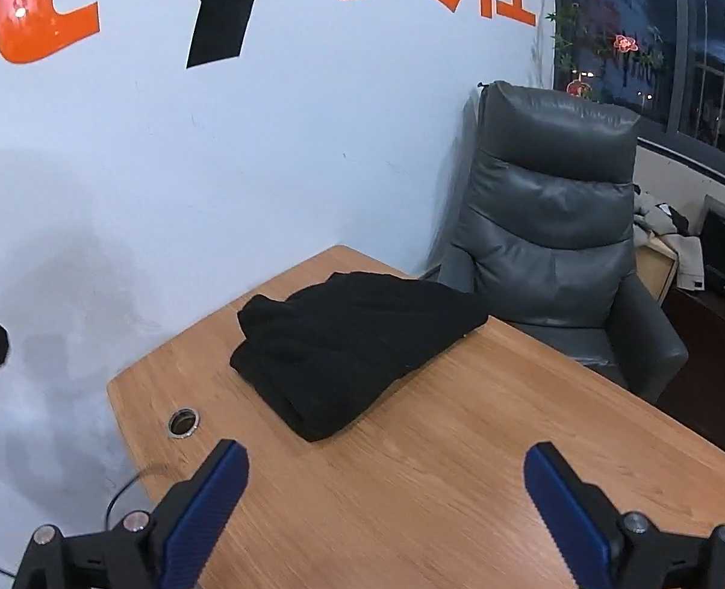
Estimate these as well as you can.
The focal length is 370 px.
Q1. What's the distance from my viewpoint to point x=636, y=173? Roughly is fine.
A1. Point x=636, y=173 sits about 129 cm away.

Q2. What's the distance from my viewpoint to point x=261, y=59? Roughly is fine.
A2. Point x=261, y=59 sits about 63 cm away.

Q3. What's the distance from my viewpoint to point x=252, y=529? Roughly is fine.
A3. Point x=252, y=529 sits about 41 cm away.

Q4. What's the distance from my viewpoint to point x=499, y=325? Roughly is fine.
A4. Point x=499, y=325 sits about 68 cm away.

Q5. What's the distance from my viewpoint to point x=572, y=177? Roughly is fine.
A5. Point x=572, y=177 sits about 96 cm away.

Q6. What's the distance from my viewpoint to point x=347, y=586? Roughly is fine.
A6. Point x=347, y=586 sits about 34 cm away.

